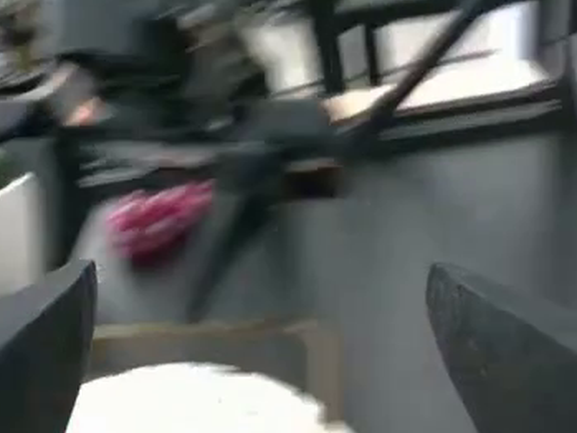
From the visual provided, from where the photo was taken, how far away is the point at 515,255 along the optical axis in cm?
48.2

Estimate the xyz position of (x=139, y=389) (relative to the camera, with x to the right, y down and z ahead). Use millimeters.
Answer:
(-121, 140, 427)

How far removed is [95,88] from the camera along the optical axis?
23.9 cm

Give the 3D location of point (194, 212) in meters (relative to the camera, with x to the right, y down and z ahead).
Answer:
(-0.106, -0.005, 0.590)

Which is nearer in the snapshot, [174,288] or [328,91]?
[174,288]

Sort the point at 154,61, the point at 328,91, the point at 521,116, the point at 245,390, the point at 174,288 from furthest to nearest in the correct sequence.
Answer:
the point at 328,91, the point at 521,116, the point at 174,288, the point at 245,390, the point at 154,61

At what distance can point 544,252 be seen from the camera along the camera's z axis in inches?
18.81

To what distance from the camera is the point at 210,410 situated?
0.402 metres

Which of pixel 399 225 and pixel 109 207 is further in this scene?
pixel 109 207

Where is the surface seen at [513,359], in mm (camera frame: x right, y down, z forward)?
(33, 22, 87)

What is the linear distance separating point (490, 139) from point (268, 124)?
1.522 ft

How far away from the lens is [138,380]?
0.434 meters

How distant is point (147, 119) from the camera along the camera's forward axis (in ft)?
0.811

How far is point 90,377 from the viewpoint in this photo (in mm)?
450

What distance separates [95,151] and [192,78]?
0.208 feet

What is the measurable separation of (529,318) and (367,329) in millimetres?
367

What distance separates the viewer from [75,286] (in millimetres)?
88

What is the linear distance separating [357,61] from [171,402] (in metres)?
0.809

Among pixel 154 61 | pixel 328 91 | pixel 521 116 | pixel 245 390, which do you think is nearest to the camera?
pixel 154 61

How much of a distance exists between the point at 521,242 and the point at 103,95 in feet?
1.269

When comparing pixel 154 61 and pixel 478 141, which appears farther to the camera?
pixel 478 141

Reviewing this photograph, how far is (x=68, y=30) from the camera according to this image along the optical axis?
7.77 inches

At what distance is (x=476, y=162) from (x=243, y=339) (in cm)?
31.9
